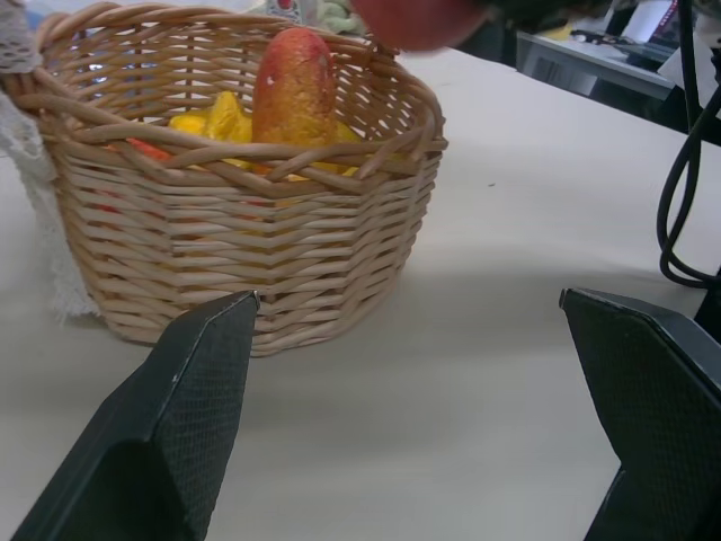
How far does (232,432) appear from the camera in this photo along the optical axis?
0.082 m

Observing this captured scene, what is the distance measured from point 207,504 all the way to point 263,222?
0.102 metres

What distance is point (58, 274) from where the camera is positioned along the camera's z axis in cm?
17.6

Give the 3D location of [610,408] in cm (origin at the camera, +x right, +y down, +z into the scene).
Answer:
(4.7, 2.5, 8.2)

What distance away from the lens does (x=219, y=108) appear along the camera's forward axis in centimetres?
25.4

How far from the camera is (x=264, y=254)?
0.166m

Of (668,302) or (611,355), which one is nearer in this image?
(611,355)

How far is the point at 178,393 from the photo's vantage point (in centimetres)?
6.2

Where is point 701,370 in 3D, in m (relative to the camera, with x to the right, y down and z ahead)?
(0.049, 0.014, 0.062)

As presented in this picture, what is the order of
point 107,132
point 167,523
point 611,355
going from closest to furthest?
point 167,523
point 611,355
point 107,132

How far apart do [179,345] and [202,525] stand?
28 millimetres

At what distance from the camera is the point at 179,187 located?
0.139 metres

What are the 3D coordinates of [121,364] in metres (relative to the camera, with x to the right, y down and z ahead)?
(-0.104, 0.040, 0.192)

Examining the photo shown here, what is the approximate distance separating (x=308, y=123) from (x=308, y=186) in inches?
3.28

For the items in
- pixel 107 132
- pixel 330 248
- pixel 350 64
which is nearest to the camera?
pixel 107 132

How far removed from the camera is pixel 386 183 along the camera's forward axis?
165 mm

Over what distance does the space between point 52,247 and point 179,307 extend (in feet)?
0.169

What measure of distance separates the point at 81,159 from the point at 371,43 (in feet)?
0.582

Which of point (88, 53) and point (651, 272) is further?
point (651, 272)

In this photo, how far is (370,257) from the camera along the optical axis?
0.628 feet

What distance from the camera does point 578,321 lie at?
0.314ft

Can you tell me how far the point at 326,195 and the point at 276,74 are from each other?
0.328ft

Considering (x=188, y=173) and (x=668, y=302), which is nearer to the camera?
(x=188, y=173)
